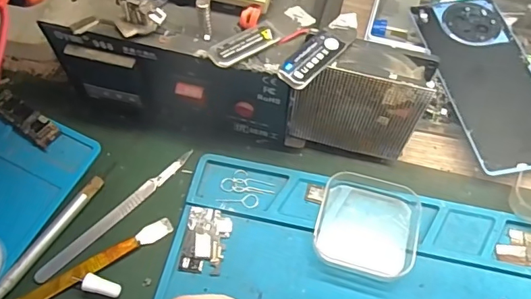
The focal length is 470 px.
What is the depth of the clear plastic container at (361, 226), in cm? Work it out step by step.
Endpoints: (317, 215), (418, 242)
Physical size ≈ 6.8 cm
Size in the image = √((418 - 317)² + (242 - 215)²) = 105 px
Distance from the camera = focal length · physical size / size in the image = 470 · 6.8 / 105 = 30.4 cm
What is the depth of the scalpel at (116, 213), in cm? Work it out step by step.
Endpoints: (34, 282), (191, 154)
Physical size ≈ 13.8 cm
Size in the image = √((191 - 34)² + (282 - 154)²) = 203 px
Distance from the camera = focal length · physical size / size in the image = 470 · 13.8 / 203 = 32.0 cm
